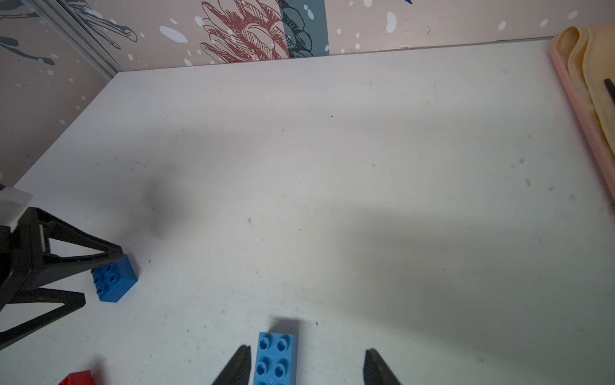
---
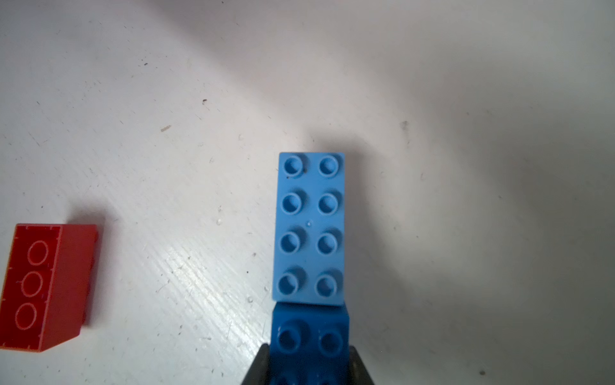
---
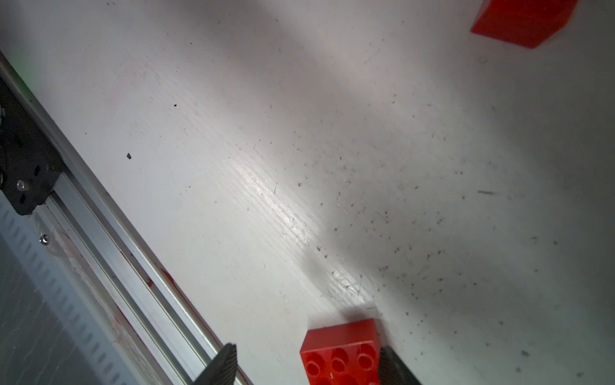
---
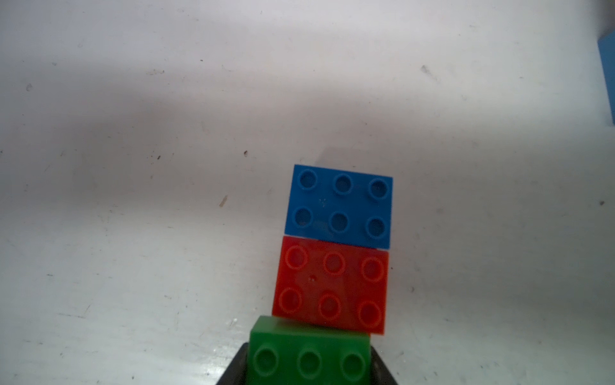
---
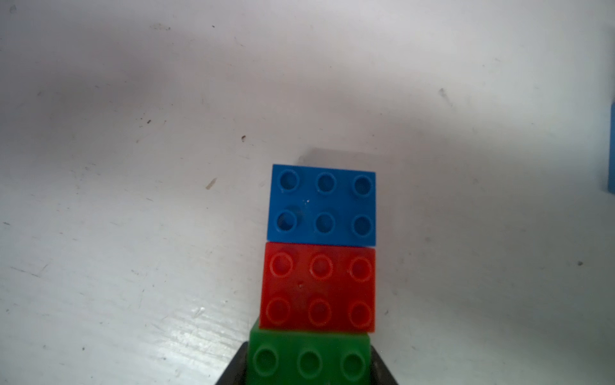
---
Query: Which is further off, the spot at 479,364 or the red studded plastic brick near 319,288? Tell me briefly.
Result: It's the spot at 479,364.
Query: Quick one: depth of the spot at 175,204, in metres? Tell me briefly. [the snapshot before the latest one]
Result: That's 0.126 meters.
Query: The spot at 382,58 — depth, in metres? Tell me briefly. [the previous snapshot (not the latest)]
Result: 0.130 meters.
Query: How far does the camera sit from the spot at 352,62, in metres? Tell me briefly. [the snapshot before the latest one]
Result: Approximately 0.131 meters.
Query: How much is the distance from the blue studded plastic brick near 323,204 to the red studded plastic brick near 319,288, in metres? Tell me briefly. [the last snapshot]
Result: Best guess: 0.028 meters.
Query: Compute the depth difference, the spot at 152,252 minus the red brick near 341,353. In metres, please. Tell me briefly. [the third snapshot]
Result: I'd say 0.065 meters.
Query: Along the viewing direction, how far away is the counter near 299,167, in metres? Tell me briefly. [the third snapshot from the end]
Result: Depth: 0.137 meters.
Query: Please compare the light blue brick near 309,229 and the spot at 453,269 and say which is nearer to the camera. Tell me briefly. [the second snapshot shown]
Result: The light blue brick near 309,229 sits closer.
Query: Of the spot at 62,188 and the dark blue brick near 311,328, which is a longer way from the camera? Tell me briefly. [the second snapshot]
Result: It would be the spot at 62,188.
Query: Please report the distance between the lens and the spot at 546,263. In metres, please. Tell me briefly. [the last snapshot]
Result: About 0.128 meters from the camera.
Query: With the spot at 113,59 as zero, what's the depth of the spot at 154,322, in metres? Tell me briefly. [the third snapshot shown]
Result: I'd say 0.036 meters.
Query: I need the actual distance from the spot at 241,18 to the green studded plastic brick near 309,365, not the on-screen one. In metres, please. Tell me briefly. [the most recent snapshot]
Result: roughly 0.158 meters
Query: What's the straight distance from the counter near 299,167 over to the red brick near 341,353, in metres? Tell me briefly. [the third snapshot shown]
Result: It comes to 0.108 meters.
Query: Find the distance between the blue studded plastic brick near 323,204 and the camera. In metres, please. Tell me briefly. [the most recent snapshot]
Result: Maybe 0.083 meters.
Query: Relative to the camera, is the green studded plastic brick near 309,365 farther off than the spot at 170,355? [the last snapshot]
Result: no
